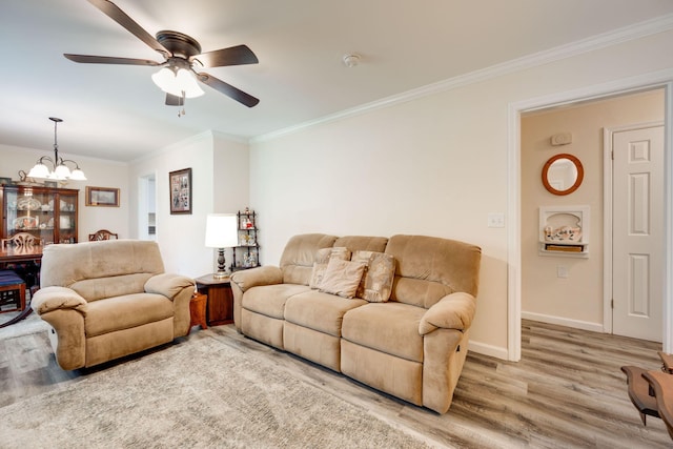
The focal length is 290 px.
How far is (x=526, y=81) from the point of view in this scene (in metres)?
2.34

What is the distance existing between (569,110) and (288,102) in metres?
3.11

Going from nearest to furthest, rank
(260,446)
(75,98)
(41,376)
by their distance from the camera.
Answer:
(260,446), (41,376), (75,98)

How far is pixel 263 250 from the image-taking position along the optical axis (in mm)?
4395

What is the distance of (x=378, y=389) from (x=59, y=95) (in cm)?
408

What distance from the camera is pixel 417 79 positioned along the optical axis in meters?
2.63

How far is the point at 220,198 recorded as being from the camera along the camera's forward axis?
4215 millimetres

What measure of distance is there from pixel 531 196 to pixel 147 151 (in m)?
6.26

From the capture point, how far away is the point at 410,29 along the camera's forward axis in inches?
77.0

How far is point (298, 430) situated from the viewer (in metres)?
1.63

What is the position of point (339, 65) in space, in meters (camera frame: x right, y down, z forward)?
(0.02, -1.34, 2.40)

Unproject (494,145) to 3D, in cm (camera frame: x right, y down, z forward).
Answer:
(137, -68, 247)

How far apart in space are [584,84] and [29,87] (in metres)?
4.82

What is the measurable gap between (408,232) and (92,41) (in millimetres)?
3006

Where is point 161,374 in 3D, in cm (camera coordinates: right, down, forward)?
(-136, 117, 221)

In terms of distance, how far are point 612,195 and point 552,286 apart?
3.74 ft

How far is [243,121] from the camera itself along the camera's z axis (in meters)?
3.74

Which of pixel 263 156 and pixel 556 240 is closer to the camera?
pixel 556 240

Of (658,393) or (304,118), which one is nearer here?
(658,393)

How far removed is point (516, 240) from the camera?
2383 mm

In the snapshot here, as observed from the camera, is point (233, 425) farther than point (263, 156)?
No

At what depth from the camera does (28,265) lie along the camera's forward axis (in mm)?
4246

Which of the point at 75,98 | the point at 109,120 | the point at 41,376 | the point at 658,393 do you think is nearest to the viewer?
the point at 658,393
